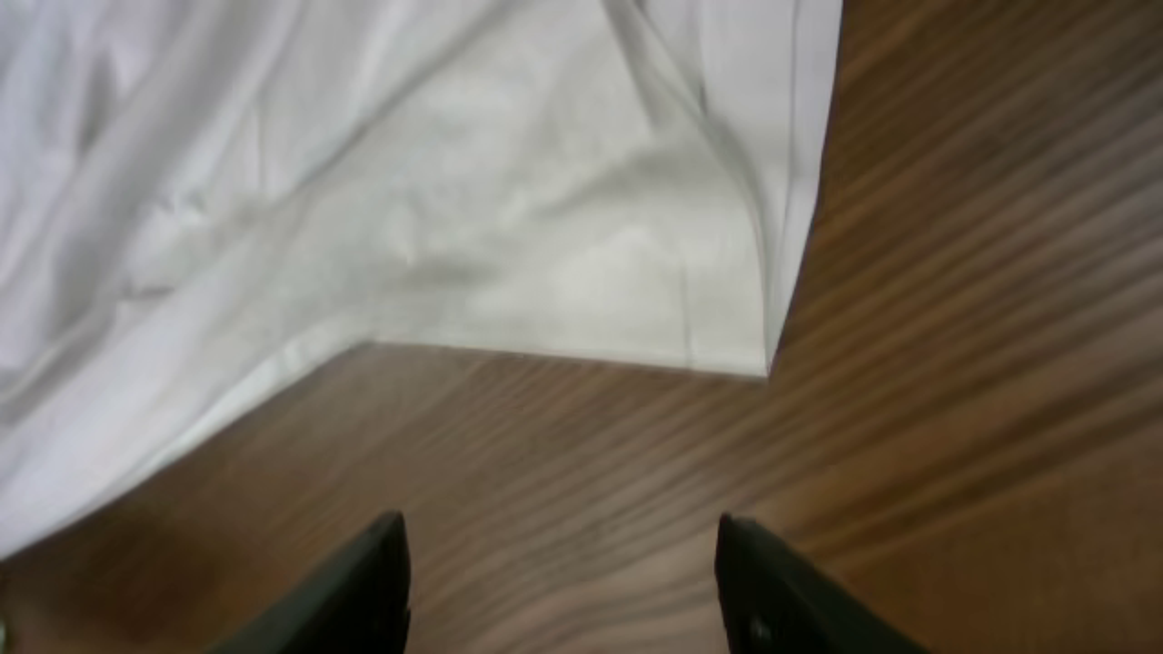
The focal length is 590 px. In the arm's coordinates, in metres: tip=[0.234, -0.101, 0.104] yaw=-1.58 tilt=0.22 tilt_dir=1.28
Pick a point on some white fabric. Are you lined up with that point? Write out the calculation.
White fabric: pixel (313, 175)
Spot straight below the gripper: (650, 308)
Offset right in the picture ≈ -0.123 m
Offset up in the picture ≈ 0.041 m
Picture right, in the arm's axes = (cos(yaw), sin(yaw)) = (cos(-1.58), sin(-1.58)) = (-0.009, -1.000)
Picture up, in the arm's axes = (-sin(yaw), cos(yaw)) = (1.000, -0.009)
Move = offset right × picture right + offset up × picture up = -0.123 × (-0.009, -1.000) + 0.041 × (1.000, -0.009) = (0.042, 0.123) m
New position = tip + move = (0.234, -0.101) + (0.042, 0.123) = (0.276, 0.022) m
Distance to move = √(0.042² + 0.123²) = 0.130 m
Lined up (within 0.02 m)? 0.130 ≥ 0.02, so no
